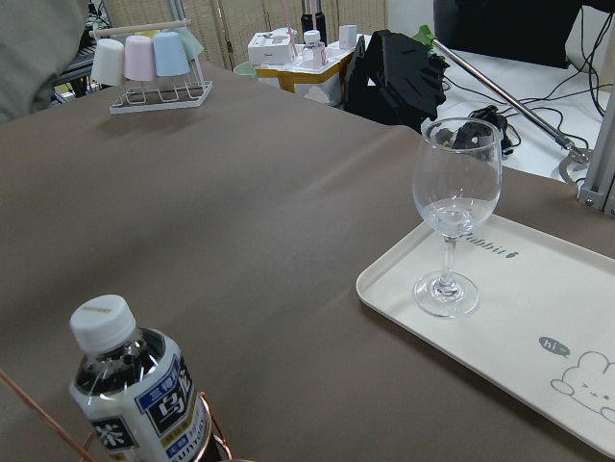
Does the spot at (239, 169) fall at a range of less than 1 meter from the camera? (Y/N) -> Y
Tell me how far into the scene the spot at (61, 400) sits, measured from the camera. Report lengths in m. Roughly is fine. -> 0.46 meters
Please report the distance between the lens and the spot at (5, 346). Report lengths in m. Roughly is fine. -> 0.53 meters
